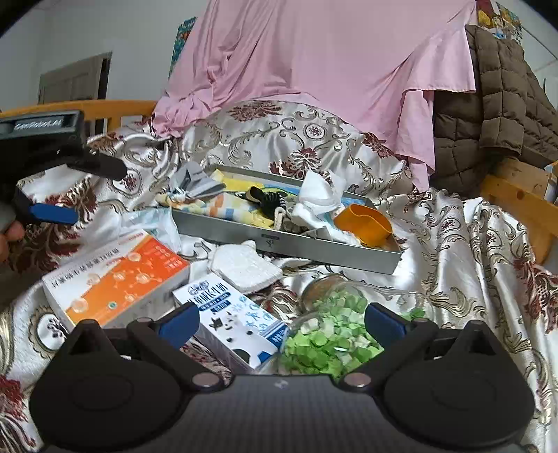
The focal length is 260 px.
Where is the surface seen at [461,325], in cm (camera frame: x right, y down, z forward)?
(20.1, 9.3, 22.9)

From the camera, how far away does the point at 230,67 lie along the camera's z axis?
0.905 m

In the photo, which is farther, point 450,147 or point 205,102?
point 205,102

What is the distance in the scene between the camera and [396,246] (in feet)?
1.175

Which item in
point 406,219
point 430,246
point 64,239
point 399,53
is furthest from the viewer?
point 399,53

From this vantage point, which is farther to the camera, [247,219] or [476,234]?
[476,234]

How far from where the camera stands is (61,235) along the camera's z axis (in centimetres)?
23.2

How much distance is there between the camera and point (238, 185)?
0.533 metres

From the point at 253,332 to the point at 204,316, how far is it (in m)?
0.046

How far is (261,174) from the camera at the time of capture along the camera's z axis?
1.799ft

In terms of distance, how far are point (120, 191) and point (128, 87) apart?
48.05 inches

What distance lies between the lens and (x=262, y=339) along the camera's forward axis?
193 mm

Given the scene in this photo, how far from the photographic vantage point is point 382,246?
1.295 ft

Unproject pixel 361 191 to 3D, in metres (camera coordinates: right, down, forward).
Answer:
(0.185, -0.121, 0.583)

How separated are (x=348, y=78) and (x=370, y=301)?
995mm

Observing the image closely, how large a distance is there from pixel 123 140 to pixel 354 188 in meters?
0.501

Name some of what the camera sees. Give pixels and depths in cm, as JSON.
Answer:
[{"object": "pink sheet", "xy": [314, 70], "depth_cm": 86.9}, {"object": "striped sock", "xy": [223, 206], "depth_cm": 32.8}, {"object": "orange cup", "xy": [364, 221], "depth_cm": 38.1}, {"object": "orange-white box", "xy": [115, 279], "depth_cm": 18.2}, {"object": "grey metal tray", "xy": [289, 244], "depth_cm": 33.5}, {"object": "blue-white carton", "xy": [234, 314], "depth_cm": 21.5}]

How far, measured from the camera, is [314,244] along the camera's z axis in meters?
0.331
